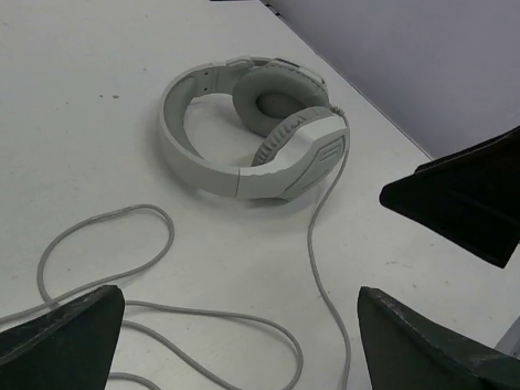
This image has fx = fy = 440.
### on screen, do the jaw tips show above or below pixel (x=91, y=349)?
The jaw tips appear above pixel (x=91, y=349) in the picture.

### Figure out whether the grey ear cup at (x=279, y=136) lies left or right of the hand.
Right, I think.

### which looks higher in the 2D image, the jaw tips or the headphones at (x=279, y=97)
The headphones at (x=279, y=97) is higher in the 2D image.

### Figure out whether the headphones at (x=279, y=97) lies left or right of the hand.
Right, I think.

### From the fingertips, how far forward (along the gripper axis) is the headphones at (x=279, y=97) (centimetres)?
Approximately 37 centimetres.

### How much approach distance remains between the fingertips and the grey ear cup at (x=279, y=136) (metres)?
Around 0.28 metres to go.

